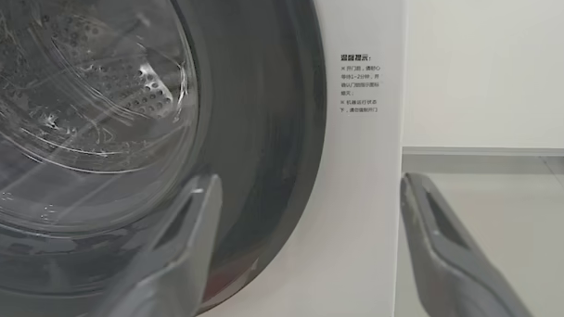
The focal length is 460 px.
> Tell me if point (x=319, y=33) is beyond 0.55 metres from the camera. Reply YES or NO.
NO
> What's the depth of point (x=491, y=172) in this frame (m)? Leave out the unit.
1.105
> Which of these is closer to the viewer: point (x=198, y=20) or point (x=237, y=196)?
point (x=198, y=20)
